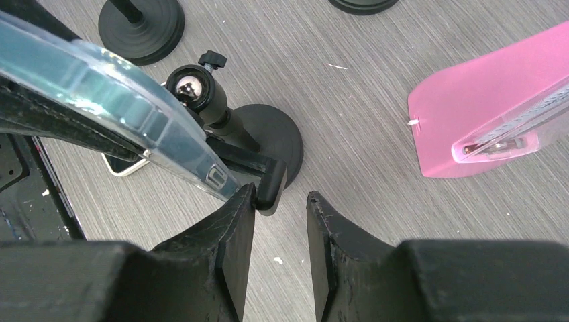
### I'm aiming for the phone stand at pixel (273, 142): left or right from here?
left

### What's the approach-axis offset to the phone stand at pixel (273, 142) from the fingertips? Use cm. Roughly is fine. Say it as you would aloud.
fifteen centimetres

